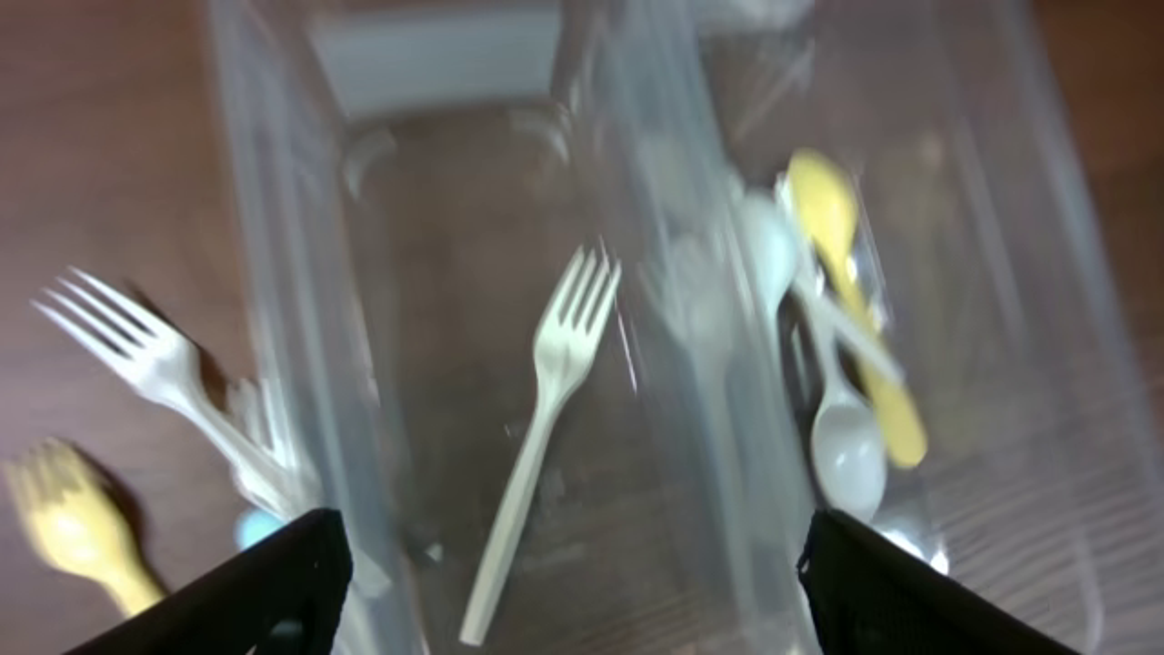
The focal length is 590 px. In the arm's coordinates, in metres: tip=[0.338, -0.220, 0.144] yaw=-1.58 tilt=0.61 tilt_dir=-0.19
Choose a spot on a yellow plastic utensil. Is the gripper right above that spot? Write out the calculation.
Yellow plastic utensil: pixel (70, 517)
Where the gripper would land: (531, 459)
Error right in the picture ≈ -0.175 m
Error up in the picture ≈ -0.022 m
Picture right, in the arm's axes = (cos(yaw), sin(yaw)) = (cos(-1.58), sin(-1.58)) = (-0.009, -1.000)
Picture up, in the arm's axes = (-sin(yaw), cos(yaw)) = (1.000, -0.009)
Move = error right × picture right + error up × picture up = -0.175 × (-0.009, -1.000) + (-0.022) × (1.000, -0.009) = (-0.020, 0.175) m
Target = tip + move = (0.338, -0.220) + (-0.020, 0.175) = (0.318, -0.045) m
Length of the move = √((-0.020)² + 0.175²) = 0.176 m
Lined up (within 0.02 m)? 0.176 ≥ 0.02, so no
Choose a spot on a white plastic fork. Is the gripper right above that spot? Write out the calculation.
White plastic fork: pixel (571, 328)
Where the gripper would land: (531, 459)
Error right in the picture ≈ 0.016 m
Error up in the picture ≈ 0.059 m
Picture right, in the arm's axes = (cos(yaw), sin(yaw)) = (cos(-1.58), sin(-1.58)) = (-0.009, -1.000)
Picture up, in the arm's axes = (-sin(yaw), cos(yaw)) = (1.000, -0.009)
Move = error right × picture right + error up × picture up = 0.016 × (-0.009, -1.000) + 0.059 × (1.000, -0.009) = (0.059, -0.017) m
Target = tip + move = (0.338, -0.220) + (0.059, -0.017) = (0.397, -0.237) m
Length of the move = √(0.059² + (-0.017)²) = 0.061 m
Lined up (within 0.02 m)? 0.061 ≥ 0.02, so no
